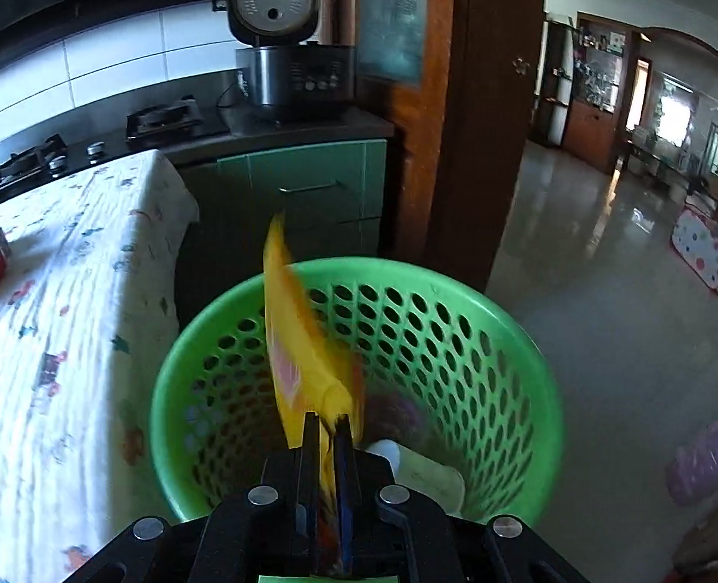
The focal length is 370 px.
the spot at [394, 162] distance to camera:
0.906 meters
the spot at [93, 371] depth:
0.189 meters
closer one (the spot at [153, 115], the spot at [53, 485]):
the spot at [53, 485]
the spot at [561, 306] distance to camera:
1.590 meters
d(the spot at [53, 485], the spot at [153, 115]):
0.917 meters
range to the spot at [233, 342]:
0.283 meters
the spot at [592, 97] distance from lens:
3.577 meters
